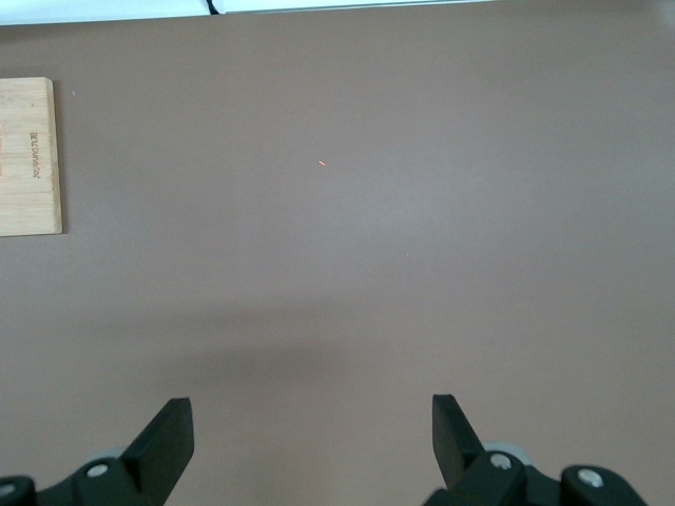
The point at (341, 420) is 0 inches above the tabletop.
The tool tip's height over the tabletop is 19 inches.
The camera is 25 inches above the tabletop.
